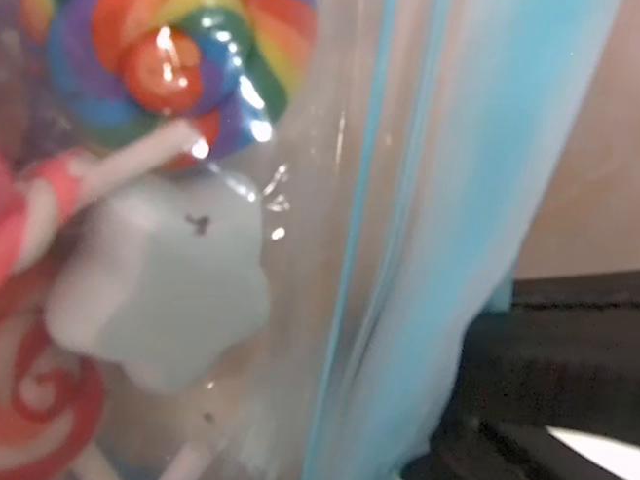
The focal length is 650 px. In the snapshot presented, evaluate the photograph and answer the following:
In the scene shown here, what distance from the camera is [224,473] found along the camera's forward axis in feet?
0.315

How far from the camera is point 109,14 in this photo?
0.066m

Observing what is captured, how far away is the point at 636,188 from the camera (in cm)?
10.0

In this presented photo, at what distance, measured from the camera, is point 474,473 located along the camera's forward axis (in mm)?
87

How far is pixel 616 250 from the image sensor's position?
0.337ft

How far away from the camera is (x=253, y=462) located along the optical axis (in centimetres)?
9.8

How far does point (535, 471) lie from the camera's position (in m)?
0.090

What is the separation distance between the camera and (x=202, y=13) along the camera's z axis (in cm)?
6.7
